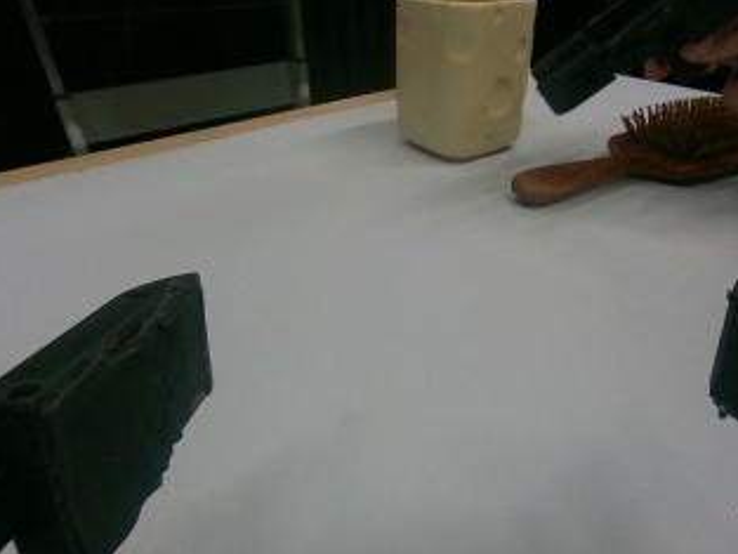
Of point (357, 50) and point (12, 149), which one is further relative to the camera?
point (357, 50)

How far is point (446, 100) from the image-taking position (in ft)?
1.19

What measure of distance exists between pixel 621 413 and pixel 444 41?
0.27 meters

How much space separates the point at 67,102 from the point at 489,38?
4.961ft

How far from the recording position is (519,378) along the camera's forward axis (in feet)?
0.65

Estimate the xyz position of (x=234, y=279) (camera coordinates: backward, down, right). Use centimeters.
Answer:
(-26.4, 0.1, -6.7)

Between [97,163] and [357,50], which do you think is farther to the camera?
[357,50]

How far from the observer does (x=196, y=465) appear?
17.3cm

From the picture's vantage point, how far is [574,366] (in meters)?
0.20

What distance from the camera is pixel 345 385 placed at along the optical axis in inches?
7.85

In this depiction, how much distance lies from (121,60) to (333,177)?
1.49 metres

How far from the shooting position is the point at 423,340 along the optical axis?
219 mm

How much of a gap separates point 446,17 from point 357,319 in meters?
0.23

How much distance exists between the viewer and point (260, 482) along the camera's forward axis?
166 millimetres

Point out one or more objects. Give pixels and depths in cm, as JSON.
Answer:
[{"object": "wooden hairbrush", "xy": [649, 152], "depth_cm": 35.5}]

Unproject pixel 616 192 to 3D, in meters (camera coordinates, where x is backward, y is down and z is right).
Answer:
(-0.339, -0.059, 0.172)

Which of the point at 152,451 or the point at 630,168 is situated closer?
the point at 152,451

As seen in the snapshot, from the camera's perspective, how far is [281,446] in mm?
177
